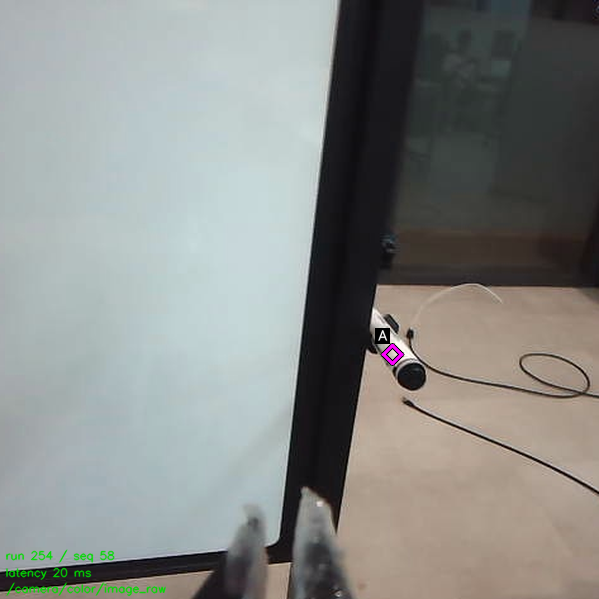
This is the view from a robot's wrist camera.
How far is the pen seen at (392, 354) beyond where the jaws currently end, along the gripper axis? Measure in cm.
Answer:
about 18.1cm
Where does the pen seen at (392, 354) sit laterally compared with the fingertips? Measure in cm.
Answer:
3.5cm to the right
